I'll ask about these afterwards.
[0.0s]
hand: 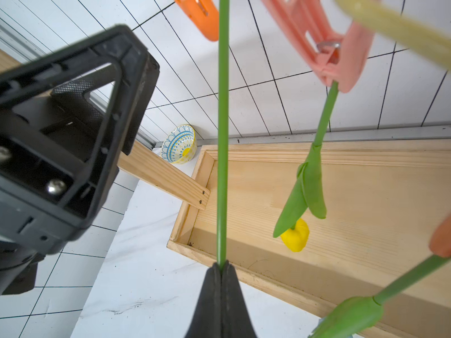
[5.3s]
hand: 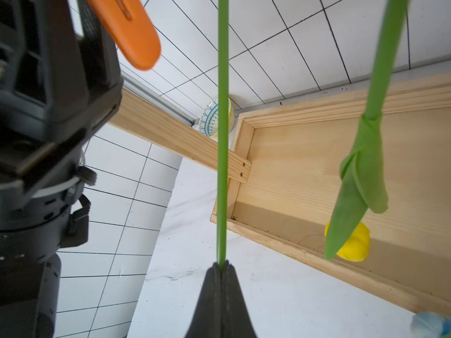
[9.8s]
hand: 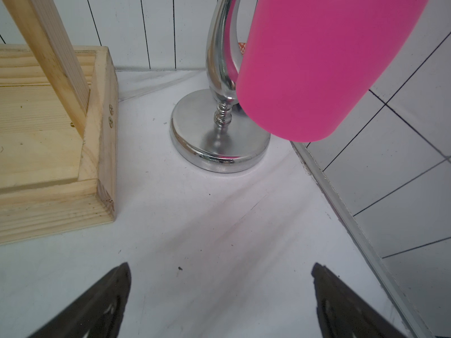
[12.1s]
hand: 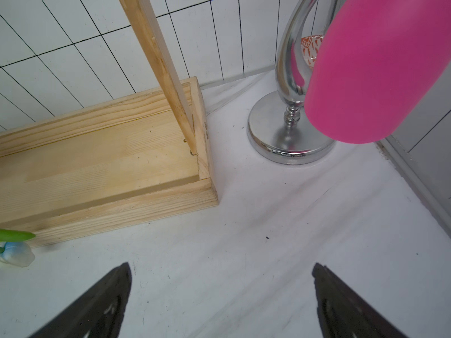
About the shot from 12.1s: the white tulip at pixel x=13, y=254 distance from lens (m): 0.238
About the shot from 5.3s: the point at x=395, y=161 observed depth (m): 0.257
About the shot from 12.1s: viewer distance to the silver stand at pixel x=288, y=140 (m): 0.298
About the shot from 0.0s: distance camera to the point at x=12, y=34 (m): 0.405
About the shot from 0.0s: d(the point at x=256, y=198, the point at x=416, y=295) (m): 0.246
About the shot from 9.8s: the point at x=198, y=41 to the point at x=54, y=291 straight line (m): 0.396
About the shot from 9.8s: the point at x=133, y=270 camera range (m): 0.169
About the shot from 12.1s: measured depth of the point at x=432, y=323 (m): 0.190
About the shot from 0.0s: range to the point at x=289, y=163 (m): 0.392
